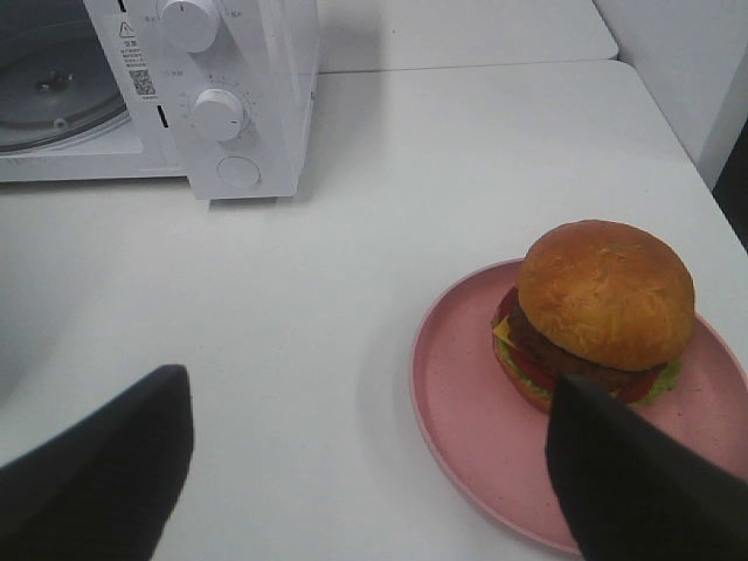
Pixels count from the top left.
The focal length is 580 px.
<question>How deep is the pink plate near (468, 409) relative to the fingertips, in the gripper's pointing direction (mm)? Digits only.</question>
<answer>207</answer>
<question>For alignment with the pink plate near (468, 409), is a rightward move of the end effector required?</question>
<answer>Yes</answer>
